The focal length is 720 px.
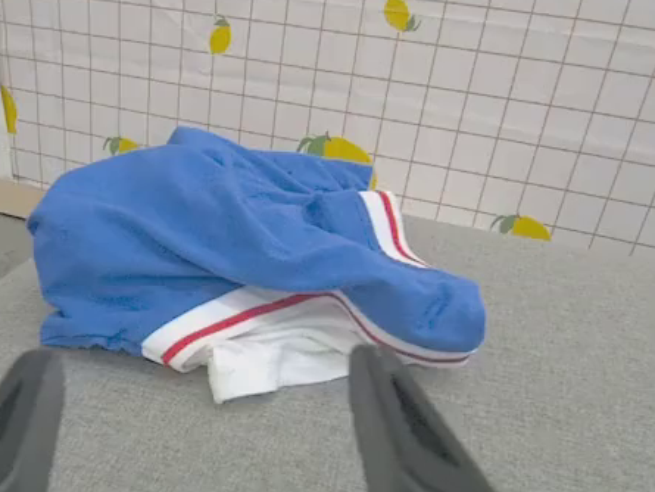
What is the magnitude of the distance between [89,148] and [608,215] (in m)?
0.75

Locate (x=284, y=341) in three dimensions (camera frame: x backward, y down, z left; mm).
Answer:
(-329, 43, 20)

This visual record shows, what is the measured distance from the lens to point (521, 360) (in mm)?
367

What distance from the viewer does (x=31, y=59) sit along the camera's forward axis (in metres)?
1.10

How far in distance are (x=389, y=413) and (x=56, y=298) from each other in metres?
0.29

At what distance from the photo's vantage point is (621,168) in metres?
0.99

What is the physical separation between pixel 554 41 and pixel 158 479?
825mm

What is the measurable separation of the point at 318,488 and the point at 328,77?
2.666 ft

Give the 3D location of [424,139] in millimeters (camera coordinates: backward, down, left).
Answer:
(-1025, -142, -124)

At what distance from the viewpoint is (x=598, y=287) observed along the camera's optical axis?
1.497 ft

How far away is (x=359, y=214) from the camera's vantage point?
38.7cm

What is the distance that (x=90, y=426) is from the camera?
0.29m

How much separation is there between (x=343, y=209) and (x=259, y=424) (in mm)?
134

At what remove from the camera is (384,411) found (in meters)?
0.09

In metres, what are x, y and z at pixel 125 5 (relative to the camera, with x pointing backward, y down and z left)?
(-1.033, -0.350, 0.290)

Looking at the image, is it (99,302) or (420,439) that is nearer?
(420,439)

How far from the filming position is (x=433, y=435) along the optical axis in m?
0.09

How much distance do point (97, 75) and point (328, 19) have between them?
363mm

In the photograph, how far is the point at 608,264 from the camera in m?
0.50
